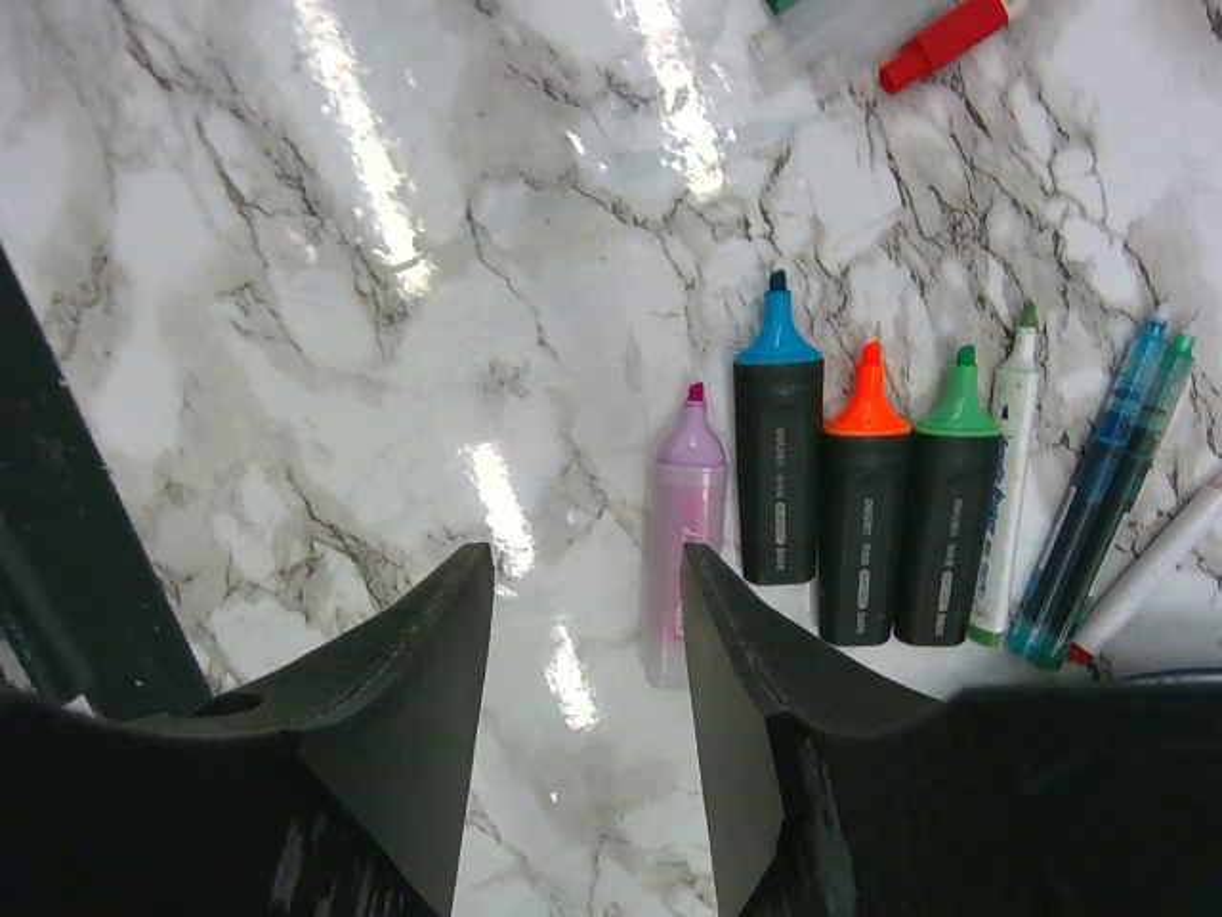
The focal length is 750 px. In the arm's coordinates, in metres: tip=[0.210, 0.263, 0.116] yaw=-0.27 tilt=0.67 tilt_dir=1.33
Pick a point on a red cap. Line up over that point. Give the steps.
Red cap: at (936, 52)
Spot straight below the gripper: (603, 460)
Gap right in the image ~ 0.094 m
Gap up in the image ~ 0.118 m
Image right, in the arm's axes = (cos(yaw), sin(yaw)) = (cos(-0.27), sin(-0.27)) = (0.964, -0.267)
Image up, in the arm's axes = (-sin(yaw), cos(yaw)) = (0.267, 0.964)
Move = gap right * image right + gap up * image up = 0.094 * (0.964, -0.267) + 0.118 * (0.267, 0.964) = (0.122, 0.089) m
Goal = tip + move = (0.210, 0.263) + (0.122, 0.089) = (0.332, 0.352) m
Length of the move = sqrt(0.122**2 + 0.089**2) = 0.151 m
Lined up before moving (within 0.02 m)? 0.151 >= 0.02, so no
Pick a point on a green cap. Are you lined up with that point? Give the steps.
Green cap: at (961, 419)
Spot straight below the gripper: (603, 460)
Gap right in the image ~ 0.110 m
Gap up in the image ~ 0.016 m
Image right, in the arm's axes = (cos(yaw), sin(yaw)) = (cos(-0.27), sin(-0.27)) = (0.964, -0.267)
Image up, in the arm's axes = (-sin(yaw), cos(yaw)) = (0.267, 0.964)
Move = gap right * image right + gap up * image up = 0.110 * (0.964, -0.267) + 0.016 * (0.267, 0.964) = (0.110, -0.014) m
Goal = tip + move = (0.210, 0.263) + (0.110, -0.014) = (0.320, 0.249) m
Length of the move = sqrt(0.110**2 + (-0.014)**2) = 0.111 m
Lined up (within 0.02 m)? 0.111 >= 0.02, so no
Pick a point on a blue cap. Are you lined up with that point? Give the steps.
Blue cap: at (778, 344)
Spot straight below the gripper: (603, 460)
Gap right in the image ~ 0.053 m
Gap up in the image ~ 0.038 m
Image right, in the arm's axes = (cos(yaw), sin(yaw)) = (cos(-0.27), sin(-0.27)) = (0.964, -0.267)
Image up, in the arm's axes = (-sin(yaw), cos(yaw)) = (0.267, 0.964)
Move = gap right * image right + gap up * image up = 0.053 * (0.964, -0.267) + 0.038 * (0.267, 0.964) = (0.061, 0.022) m
Goal = tip + move = (0.210, 0.263) + (0.061, 0.022) = (0.271, 0.285) m
Length of the move = sqrt(0.061**2 + 0.022**2) = 0.065 m
Lined up (within 0.02 m)? 0.065 >= 0.02, so no
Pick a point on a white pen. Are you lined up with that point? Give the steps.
White pen: at (1169, 545)
Spot straight below the gripper: (603, 460)
Gap right in the image ~ 0.185 m
Gap up in the image ~ -0.028 m
Image right, in the arm's axes = (cos(yaw), sin(yaw)) = (cos(-0.27), sin(-0.27)) = (0.964, -0.267)
Image up, in the arm's axes = (-sin(yaw), cos(yaw)) = (0.267, 0.964)
Move = gap right * image right + gap up * image up = 0.185 * (0.964, -0.267) + (-0.028) * (0.267, 0.964) = (0.171, -0.076) m
Goal = tip + move = (0.210, 0.263) + (0.171, -0.076) = (0.381, 0.187) m
Length of the move = sqrt(0.171**2 + (-0.076)**2) = 0.187 m
Lined up (within 0.02 m)? 0.187 >= 0.02, so no
